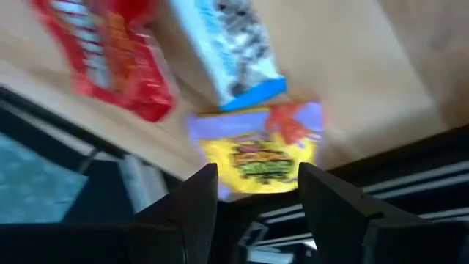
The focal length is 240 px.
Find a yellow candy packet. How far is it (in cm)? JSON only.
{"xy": [258, 140], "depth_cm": 13.3}
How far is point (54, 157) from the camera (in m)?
0.180
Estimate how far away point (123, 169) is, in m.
0.193
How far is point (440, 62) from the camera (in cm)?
9.7
